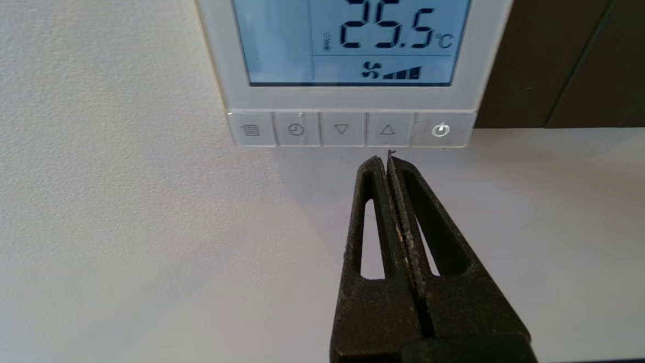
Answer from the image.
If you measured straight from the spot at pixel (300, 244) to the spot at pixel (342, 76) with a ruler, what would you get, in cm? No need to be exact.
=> 12 centimetres
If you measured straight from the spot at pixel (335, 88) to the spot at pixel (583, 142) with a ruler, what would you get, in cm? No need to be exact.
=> 12 centimetres
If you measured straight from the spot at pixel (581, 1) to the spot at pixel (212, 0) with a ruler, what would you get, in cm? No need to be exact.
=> 10 centimetres
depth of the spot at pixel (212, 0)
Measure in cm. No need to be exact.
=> 10 centimetres
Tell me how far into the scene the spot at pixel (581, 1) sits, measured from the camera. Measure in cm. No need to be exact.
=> 10 centimetres
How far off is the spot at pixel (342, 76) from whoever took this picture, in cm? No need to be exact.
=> 11 centimetres
